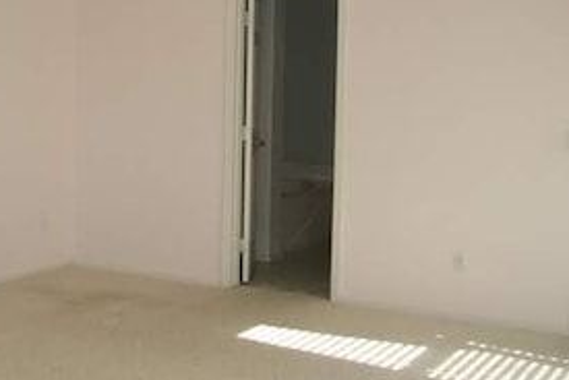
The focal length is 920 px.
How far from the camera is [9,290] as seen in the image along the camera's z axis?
5909mm

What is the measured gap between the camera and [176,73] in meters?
6.30

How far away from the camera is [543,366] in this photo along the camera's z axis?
16.3ft

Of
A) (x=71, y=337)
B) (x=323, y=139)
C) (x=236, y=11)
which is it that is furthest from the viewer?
(x=323, y=139)

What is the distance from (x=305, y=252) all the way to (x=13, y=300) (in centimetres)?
266

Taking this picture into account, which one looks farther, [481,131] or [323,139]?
[323,139]

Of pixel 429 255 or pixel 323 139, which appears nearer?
pixel 429 255

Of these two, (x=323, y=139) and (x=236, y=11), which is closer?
(x=236, y=11)

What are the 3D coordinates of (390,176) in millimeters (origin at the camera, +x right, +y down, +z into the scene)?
(634, -90, 5831)

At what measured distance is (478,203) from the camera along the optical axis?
18.5ft

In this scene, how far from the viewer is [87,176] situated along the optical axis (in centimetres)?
672

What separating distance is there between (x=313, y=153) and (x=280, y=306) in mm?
2492

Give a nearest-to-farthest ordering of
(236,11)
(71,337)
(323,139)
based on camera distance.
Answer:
1. (71,337)
2. (236,11)
3. (323,139)

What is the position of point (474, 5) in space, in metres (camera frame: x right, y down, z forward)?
(1.10, -1.08, 5.51)

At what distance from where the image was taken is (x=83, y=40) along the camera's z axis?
6598 mm

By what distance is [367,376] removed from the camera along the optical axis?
4.61m

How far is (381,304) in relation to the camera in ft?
19.5

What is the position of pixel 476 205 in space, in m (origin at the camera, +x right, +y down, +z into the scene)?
(1.10, 0.08, 5.66)

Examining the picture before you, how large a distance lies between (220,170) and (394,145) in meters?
1.20

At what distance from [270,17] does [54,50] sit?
1.59 m

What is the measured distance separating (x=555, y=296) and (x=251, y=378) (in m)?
2.01

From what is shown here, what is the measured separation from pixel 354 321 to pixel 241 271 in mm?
1134

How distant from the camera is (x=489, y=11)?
548 cm
